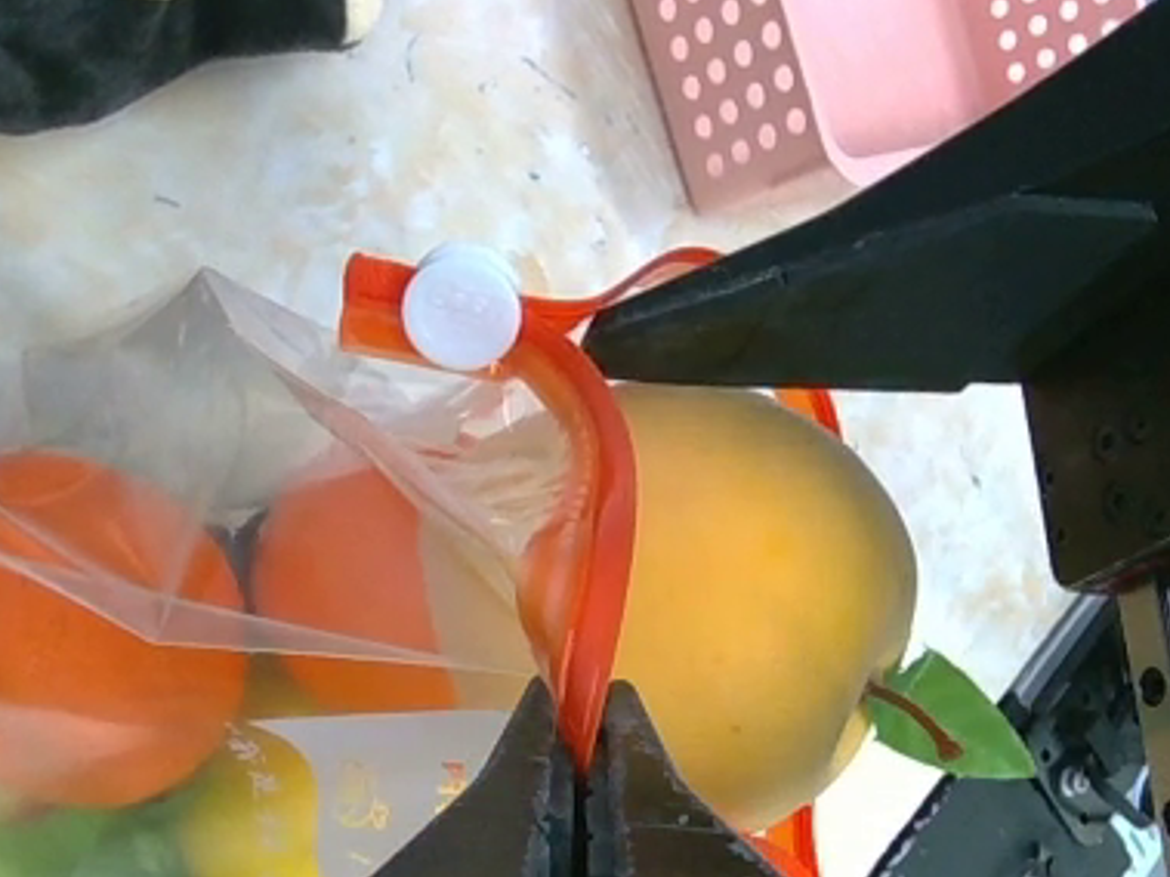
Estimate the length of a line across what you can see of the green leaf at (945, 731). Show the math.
Actual size ~ 2.2 cm
Edges: (890, 676), (990, 776)
Apparent size = sqrt((990 - 890)**2 + (776 - 676)**2) = 141 px
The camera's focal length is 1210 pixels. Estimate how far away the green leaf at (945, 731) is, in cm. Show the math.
Distance = focal length * actual size / apparent size = 1210 * 2.2 / 141 = 18.9 cm
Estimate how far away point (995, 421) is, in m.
0.562
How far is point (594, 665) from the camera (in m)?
0.138
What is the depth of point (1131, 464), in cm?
18.1
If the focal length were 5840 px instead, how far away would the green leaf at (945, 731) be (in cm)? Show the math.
Distance = focal length * actual size / apparent size = 5840 * 2.2 / 141 = 91.1 cm
